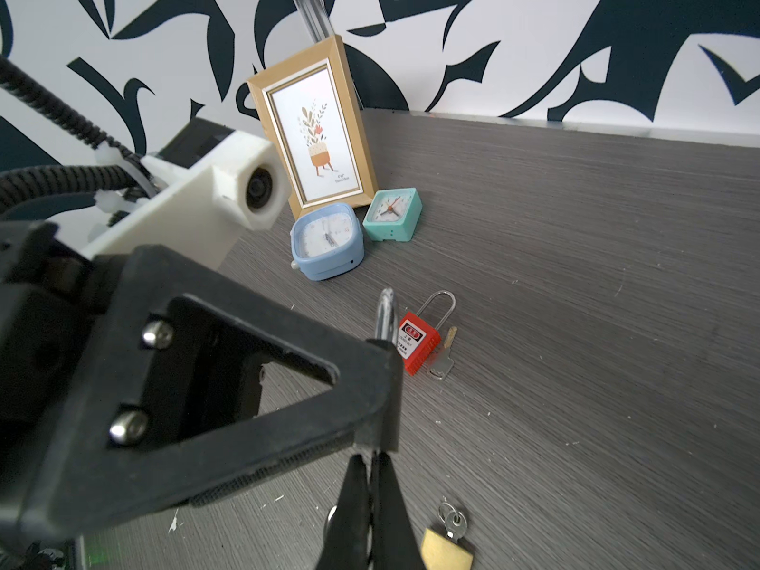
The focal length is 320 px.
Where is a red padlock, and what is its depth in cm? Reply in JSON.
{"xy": [417, 335], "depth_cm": 30.6}
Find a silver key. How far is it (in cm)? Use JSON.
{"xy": [452, 517], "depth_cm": 23.4}
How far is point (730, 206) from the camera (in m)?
0.276
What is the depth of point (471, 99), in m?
0.512
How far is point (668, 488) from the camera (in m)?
0.201
